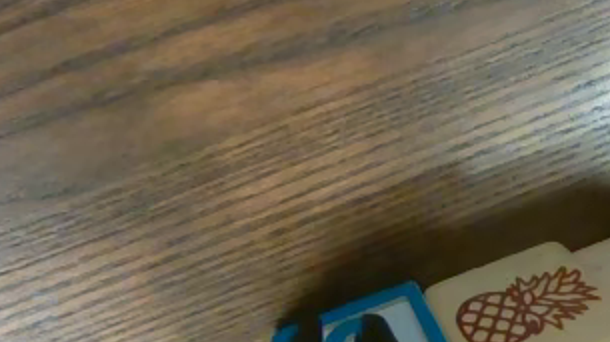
- the point at (193, 323) distance from viewpoint (inches): 4.9
- the point at (447, 251) z-depth (inches): 4.9
- est. distance the point at (101, 109) to the point at (529, 25) (inches): 2.9
- the point at (271, 323) depth value (inches): 5.0
- the point at (101, 109) camera distance (inches): 4.2
- the point at (529, 25) camera distance (inches): 4.4
- the point at (545, 269) camera distance (inches): 4.8
